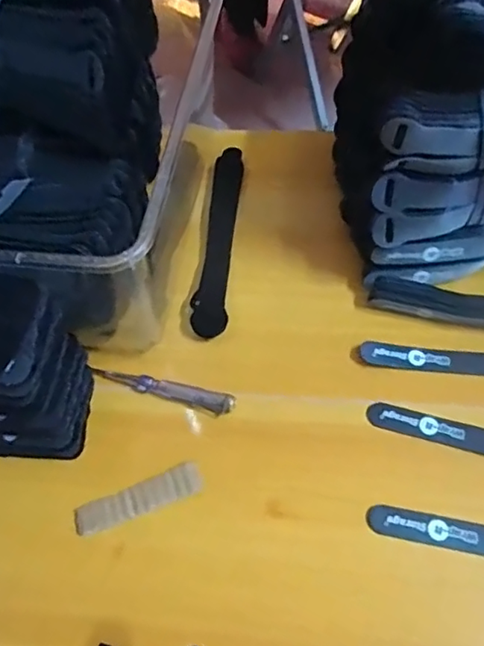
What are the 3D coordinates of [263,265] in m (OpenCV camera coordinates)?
(0.019, -0.050, 0.503)

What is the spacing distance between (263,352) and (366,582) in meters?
0.182

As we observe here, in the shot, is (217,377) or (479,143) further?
(217,377)

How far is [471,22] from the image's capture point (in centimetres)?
36.4

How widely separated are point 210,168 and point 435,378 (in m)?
0.288

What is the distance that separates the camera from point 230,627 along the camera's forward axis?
352 mm

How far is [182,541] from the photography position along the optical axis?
1.222 feet

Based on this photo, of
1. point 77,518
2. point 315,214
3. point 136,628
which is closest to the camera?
point 136,628

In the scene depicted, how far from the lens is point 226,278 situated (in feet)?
1.610

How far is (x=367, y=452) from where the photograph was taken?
397 mm

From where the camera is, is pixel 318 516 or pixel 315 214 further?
pixel 315 214

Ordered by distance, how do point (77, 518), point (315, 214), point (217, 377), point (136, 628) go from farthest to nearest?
point (315, 214) > point (217, 377) > point (77, 518) > point (136, 628)

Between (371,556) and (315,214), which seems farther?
(315,214)

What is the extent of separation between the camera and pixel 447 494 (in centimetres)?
37.8

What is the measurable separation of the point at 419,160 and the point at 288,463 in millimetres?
227

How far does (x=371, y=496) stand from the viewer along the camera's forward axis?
1.245 feet

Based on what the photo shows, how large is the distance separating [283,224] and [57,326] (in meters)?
0.245

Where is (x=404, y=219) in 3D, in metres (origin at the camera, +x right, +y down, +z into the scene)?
(0.120, -0.076, 0.424)

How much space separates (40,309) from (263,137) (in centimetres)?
33.3

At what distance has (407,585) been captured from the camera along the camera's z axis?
0.358 metres

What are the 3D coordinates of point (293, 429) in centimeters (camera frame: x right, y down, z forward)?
(3.7, 7.6, 40.8)

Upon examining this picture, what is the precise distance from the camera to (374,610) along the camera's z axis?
0.354m

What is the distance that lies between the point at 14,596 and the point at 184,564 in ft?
0.365
